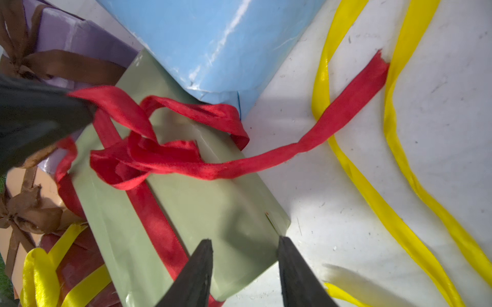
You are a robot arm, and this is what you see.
Question: If the red ribbon at (x=141, y=152) and the yellow ribbon at (x=40, y=293) were packed into a tray keeping their left-to-right order from the photo, which end would the yellow ribbon at (x=40, y=293) go in, left or right?
Answer: left

Question: Suppose the red ribbon at (x=141, y=152) is dragged straight away from the yellow ribbon at (x=40, y=293). Which way does it move in the camera's view, left or right?
Answer: right

Question: With a dark bar growing down from the image's top, would the red ribbon at (x=141, y=152) stay uncovered longer than the yellow ribbon at (x=40, y=293)?
Answer: no

